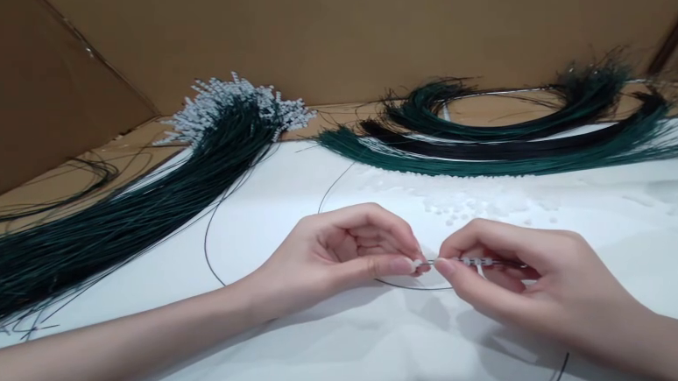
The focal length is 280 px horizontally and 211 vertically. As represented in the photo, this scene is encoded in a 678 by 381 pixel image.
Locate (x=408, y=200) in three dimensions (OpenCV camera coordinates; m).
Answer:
(0.072, 0.013, 0.278)

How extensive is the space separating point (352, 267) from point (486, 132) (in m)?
0.293

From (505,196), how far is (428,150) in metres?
0.139

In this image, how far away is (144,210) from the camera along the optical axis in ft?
1.036

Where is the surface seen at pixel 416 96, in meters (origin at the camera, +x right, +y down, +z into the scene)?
(0.126, -0.201, 0.444)

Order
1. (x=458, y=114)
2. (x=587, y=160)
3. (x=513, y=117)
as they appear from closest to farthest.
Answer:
(x=587, y=160) → (x=513, y=117) → (x=458, y=114)

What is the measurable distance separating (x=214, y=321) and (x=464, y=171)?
0.907ft

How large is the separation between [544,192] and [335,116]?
376mm

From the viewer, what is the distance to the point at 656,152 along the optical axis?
0.773 feet

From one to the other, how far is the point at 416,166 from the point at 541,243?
0.222m

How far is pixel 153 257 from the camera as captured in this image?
0.953 feet

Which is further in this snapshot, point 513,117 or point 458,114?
point 458,114

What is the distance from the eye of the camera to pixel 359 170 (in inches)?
13.79

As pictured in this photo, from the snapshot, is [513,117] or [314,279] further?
[513,117]

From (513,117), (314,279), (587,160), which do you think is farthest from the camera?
(513,117)

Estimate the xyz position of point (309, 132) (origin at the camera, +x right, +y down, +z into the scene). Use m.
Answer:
(-0.042, -0.122, 0.474)

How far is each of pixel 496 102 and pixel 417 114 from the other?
0.500 ft

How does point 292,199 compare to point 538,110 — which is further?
point 538,110

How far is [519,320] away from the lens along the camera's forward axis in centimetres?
10.6

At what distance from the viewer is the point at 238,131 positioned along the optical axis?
44.6cm

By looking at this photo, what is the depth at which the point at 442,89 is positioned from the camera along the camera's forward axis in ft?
1.560

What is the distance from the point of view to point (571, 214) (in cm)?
20.7

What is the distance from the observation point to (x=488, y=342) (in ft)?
0.475
